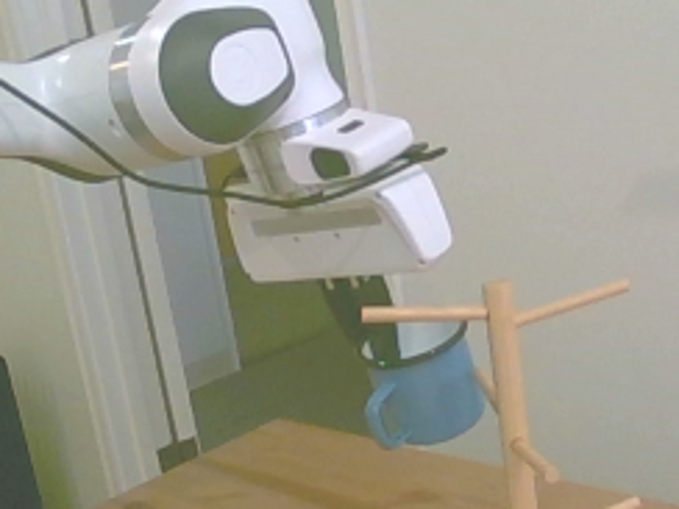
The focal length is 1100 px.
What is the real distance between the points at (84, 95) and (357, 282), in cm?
23.9
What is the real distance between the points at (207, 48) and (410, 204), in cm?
17.4
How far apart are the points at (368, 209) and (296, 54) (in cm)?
11.9
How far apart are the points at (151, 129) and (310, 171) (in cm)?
12.0
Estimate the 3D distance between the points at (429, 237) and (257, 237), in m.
0.168
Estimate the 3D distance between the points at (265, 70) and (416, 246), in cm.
15.7
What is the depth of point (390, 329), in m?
0.865
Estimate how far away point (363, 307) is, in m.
0.846
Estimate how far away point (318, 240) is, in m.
0.829
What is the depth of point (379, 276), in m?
0.843
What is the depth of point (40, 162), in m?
0.749
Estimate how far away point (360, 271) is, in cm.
83.0
